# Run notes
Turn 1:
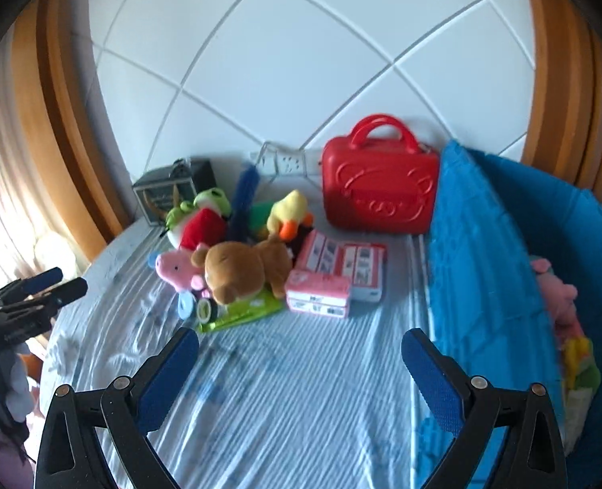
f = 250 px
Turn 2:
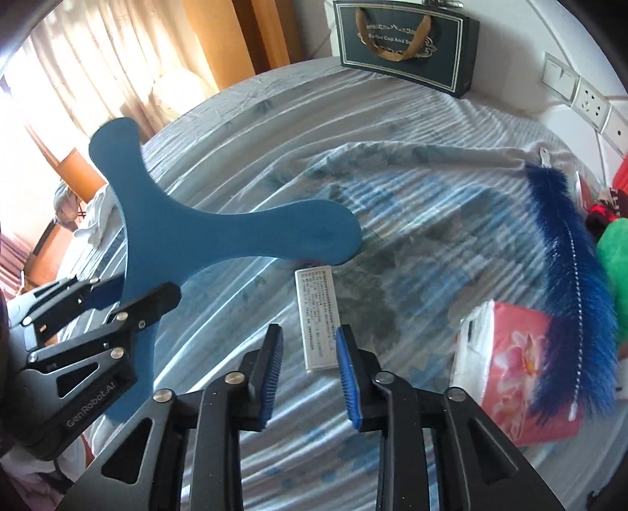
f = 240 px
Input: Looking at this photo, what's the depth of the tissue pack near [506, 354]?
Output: 92 mm
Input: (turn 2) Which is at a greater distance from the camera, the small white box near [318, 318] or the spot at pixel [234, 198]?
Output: the spot at pixel [234, 198]
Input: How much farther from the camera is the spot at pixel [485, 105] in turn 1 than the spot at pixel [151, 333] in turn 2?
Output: 342 mm
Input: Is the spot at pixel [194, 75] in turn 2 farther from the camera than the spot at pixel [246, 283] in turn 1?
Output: yes
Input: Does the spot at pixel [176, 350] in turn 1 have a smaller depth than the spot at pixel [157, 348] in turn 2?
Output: yes
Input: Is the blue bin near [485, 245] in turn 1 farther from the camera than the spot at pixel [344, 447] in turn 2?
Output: yes
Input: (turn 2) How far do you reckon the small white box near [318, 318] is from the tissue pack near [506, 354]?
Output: 122 mm
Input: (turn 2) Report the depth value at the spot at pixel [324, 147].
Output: 256 mm
